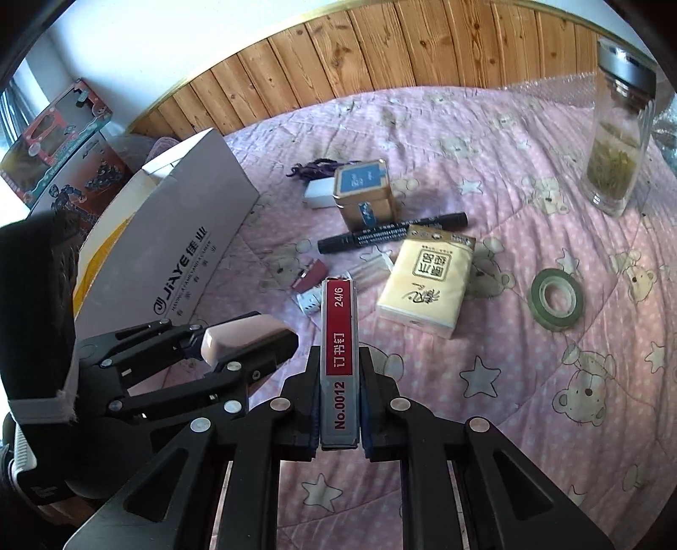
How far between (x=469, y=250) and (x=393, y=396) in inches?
4.94

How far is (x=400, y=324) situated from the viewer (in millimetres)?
182

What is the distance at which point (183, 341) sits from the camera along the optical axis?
0.134 metres

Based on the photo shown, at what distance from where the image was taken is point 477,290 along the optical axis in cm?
17.4

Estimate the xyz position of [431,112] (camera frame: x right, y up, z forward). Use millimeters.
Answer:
(151, 282, 333)

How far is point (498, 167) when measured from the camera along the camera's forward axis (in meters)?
0.231

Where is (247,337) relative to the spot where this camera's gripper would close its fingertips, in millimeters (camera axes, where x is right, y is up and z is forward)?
(-50, 9, 4)

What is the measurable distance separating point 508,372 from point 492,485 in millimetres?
121

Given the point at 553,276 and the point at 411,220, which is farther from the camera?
the point at 411,220

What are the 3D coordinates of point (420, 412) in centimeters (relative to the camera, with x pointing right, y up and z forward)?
(2.6, -4.0, 7.4)

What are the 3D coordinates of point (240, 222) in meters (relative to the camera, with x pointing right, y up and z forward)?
(-0.126, 0.083, 0.314)

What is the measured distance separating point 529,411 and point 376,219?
0.192 m

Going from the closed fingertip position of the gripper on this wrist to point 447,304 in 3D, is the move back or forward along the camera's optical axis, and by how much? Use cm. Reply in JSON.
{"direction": "forward", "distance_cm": 2.3}

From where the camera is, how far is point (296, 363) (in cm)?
19.3

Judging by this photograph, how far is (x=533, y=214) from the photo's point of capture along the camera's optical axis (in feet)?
0.615

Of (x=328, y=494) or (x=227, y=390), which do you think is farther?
(x=328, y=494)

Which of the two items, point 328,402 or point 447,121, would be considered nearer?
point 328,402

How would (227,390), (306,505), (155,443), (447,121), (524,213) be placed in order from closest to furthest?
1. (155,443)
2. (227,390)
3. (306,505)
4. (524,213)
5. (447,121)

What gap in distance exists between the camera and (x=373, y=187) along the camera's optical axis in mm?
196

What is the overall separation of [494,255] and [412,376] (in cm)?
11.7

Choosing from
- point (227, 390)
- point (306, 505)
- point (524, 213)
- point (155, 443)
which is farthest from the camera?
point (524, 213)

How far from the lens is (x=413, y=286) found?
0.166m

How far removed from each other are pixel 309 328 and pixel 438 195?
17.6cm

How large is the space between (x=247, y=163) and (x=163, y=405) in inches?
17.73

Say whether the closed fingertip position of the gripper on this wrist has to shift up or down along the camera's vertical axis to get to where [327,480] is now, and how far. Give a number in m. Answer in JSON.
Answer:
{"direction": "down", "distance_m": 0.092}

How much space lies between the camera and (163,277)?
0.217m

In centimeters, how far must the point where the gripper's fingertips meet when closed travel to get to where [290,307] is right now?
10.3
